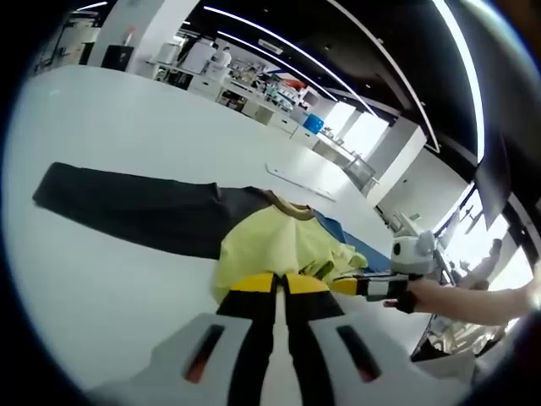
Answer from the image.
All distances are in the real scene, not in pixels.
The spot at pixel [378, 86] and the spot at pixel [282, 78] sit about 135.0 in from each other.
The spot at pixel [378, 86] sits 127.5 in from the camera.
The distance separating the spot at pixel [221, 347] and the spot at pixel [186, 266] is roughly 6.3 in.
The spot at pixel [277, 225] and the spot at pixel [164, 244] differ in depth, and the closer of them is the spot at pixel [164, 244].
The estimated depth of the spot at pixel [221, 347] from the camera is 1.7 in.
